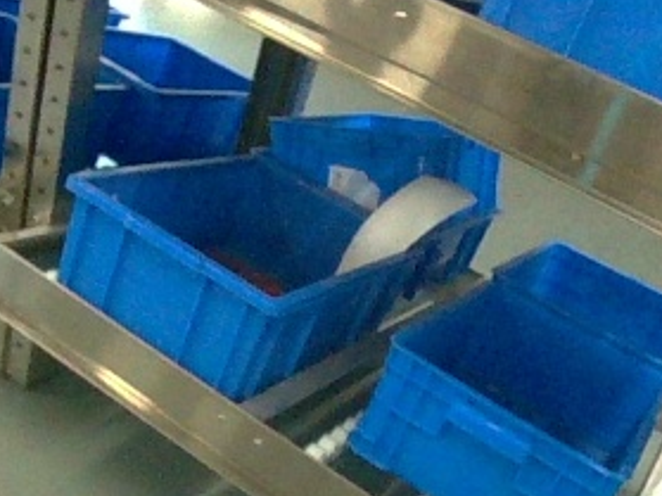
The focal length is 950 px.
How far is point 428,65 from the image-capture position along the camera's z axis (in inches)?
36.26

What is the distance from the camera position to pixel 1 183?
4.840 feet

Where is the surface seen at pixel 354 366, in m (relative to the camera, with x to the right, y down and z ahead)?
(0.035, 0.174, 1.383)

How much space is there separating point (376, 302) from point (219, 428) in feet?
1.170

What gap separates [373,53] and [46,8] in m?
0.604

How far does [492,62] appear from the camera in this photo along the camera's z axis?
0.886 metres

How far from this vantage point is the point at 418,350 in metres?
1.264

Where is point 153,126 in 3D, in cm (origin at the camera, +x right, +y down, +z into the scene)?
(-34.1, -23.0, 184.2)

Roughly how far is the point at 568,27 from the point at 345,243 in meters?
0.758

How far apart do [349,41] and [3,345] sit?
948 millimetres

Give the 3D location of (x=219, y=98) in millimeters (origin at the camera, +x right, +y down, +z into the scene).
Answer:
(-226, -301, 1954)

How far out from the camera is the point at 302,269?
161.7 cm

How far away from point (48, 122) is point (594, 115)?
846 mm

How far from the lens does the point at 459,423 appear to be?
3.636 ft

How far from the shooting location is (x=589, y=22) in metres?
0.853

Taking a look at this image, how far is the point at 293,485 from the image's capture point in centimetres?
113.1

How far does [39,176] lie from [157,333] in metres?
0.374

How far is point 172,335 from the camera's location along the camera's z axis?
1.220m
